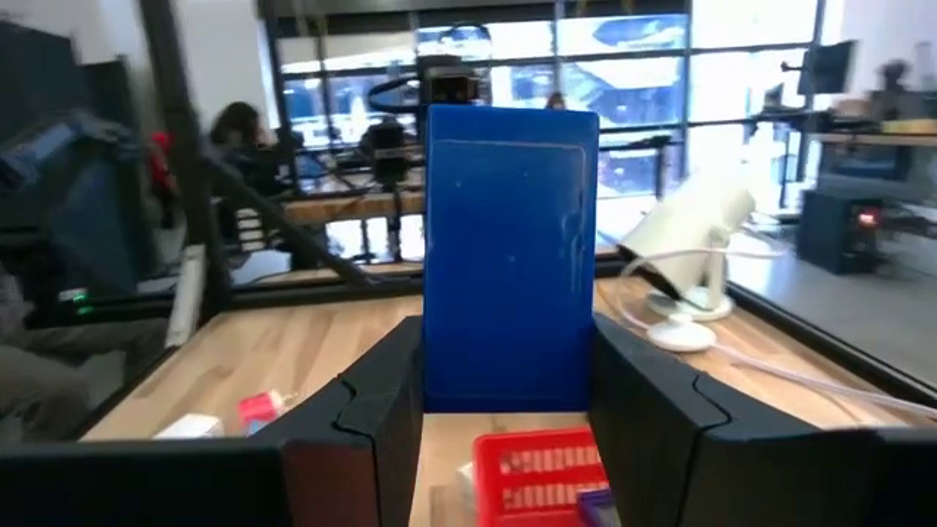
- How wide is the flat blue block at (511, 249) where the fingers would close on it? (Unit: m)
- 0.035m
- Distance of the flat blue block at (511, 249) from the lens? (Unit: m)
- 0.100m
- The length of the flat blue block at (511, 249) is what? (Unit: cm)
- 6.4cm
